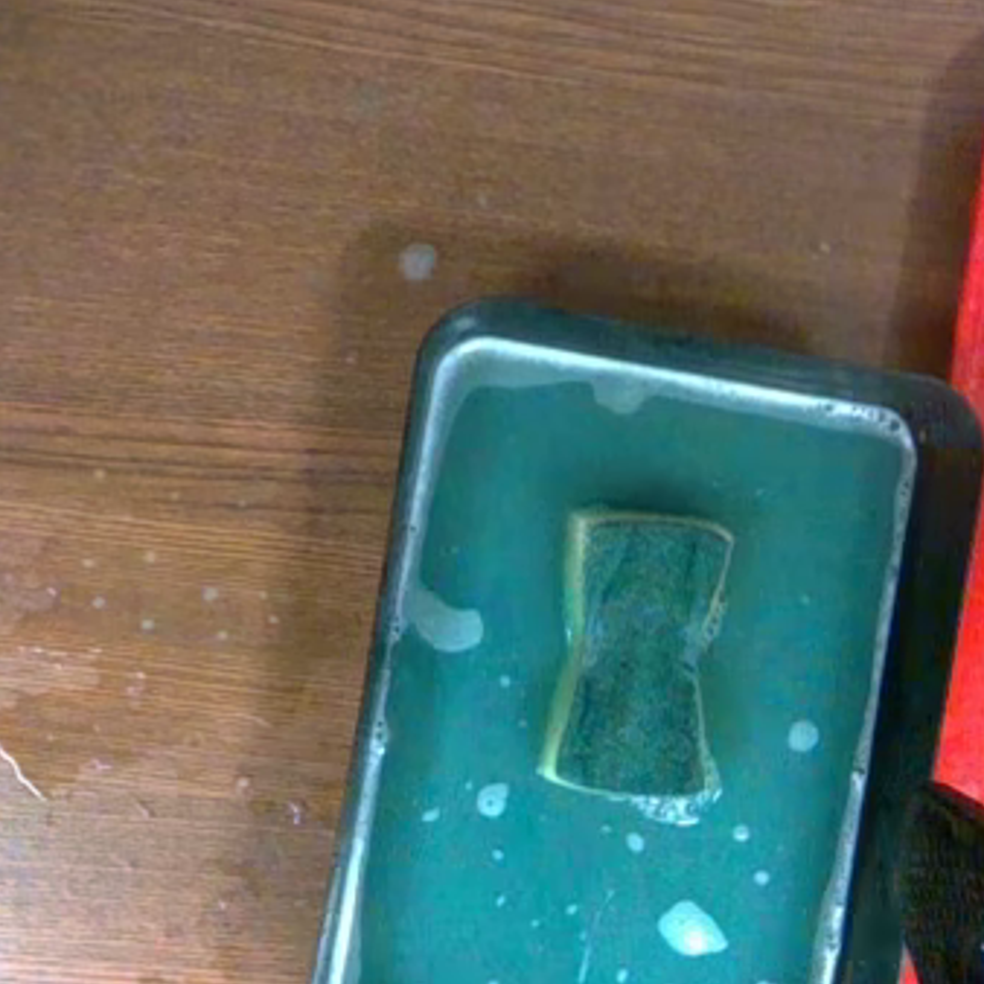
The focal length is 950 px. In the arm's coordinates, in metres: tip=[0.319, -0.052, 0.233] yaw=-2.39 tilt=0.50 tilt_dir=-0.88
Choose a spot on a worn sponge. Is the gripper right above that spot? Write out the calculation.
Worn sponge: pixel (636, 653)
Spot straight below the gripper: (414, 637)
Error right in the image ≈ 0.076 m
Error up in the image ≈ -0.004 m
Image right, in the arm's axes = (cos(yaw), sin(yaw)) = (cos(-2.39), sin(-2.39)) = (-0.731, -0.683)
Image up, in the arm's axes = (-sin(yaw), cos(yaw)) = (0.683, -0.731)
Move = error right × image right + error up × image up = 0.076 × (-0.731, -0.683) + (-0.004) × (0.683, -0.731) = (-0.058, -0.049) m
Target = tip + move = (0.319, -0.052) + (-0.058, -0.049) = (0.261, -0.101) m
Distance to move = √((-0.058)² + (-0.049)²) = 0.076 m
Lined up (within 0.02 m)? 0.076 ≥ 0.02, so no
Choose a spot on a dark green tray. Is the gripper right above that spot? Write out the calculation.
Dark green tray: pixel (901, 708)
Spot straight below the gripper: (414, 637)
Error right in the image ≈ 0.168 m
Error up in the image ≈ -0.023 m
Image right, in the arm's axes = (cos(yaw), sin(yaw)) = (cos(-2.39), sin(-2.39)) = (-0.731, -0.683)
Image up, in the arm's axes = (-sin(yaw), cos(yaw)) = (0.683, -0.731)
Move = error right × image right + error up × image up = 0.168 × (-0.731, -0.683) + (-0.023) × (0.683, -0.731) = (-0.139, -0.098) m
Target = tip + move = (0.319, -0.052) + (-0.139, -0.098) = (0.180, -0.150) m
Distance to move = √((-0.139)² + (-0.098)²) = 0.170 m
Lined up (within 0.02 m)? 0.170 ≥ 0.02, so no
